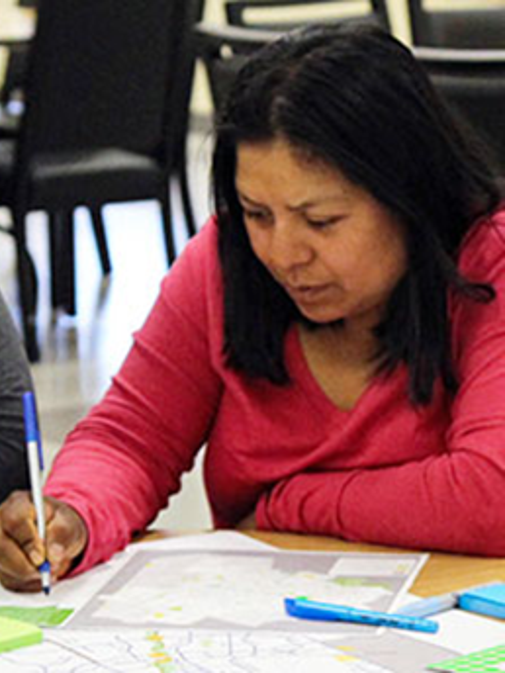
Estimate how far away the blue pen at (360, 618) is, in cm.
233.9
